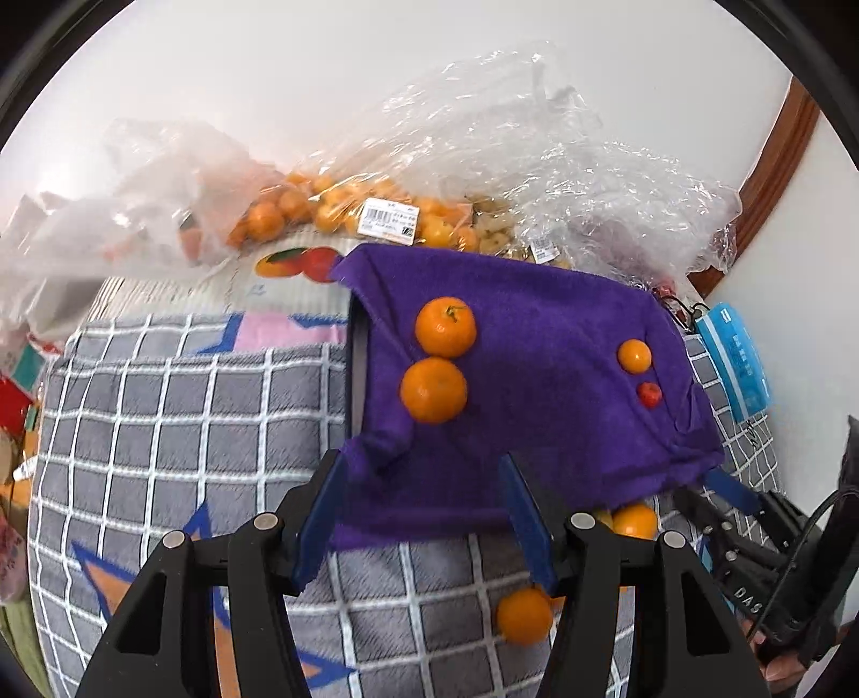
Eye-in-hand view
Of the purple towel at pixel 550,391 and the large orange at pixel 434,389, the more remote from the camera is the purple towel.
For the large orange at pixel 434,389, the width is 1.6 inches.
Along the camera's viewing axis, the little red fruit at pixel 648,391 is 9.7 inches out.
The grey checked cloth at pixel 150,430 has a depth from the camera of 6.5 inches.
